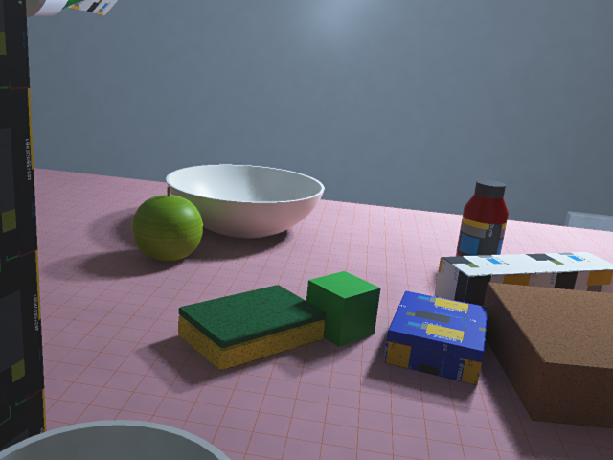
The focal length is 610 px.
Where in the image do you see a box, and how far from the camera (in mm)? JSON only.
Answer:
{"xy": [438, 337], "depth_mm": 455}

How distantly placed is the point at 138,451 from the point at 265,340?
0.788 ft

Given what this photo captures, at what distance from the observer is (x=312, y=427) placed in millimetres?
381

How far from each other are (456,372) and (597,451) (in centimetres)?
10.0

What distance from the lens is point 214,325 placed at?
0.446 m

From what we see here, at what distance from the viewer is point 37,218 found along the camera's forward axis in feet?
2.351

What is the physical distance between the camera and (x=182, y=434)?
0.209m

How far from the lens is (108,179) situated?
92.5 cm

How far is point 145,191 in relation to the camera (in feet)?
2.884

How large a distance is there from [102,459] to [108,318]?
0.295 meters

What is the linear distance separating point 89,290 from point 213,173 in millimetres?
310

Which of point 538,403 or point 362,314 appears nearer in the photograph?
point 538,403

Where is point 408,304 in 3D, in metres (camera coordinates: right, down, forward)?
(0.083, 0.061, 0.508)

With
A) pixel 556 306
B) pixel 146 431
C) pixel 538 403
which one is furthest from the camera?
pixel 556 306

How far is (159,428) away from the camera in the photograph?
211mm

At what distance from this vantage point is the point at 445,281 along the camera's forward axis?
0.585 metres

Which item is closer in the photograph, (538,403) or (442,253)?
(538,403)

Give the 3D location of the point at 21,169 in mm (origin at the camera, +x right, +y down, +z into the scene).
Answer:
(-111, -24, 232)

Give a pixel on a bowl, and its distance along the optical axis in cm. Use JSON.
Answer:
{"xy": [246, 189], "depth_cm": 82.3}
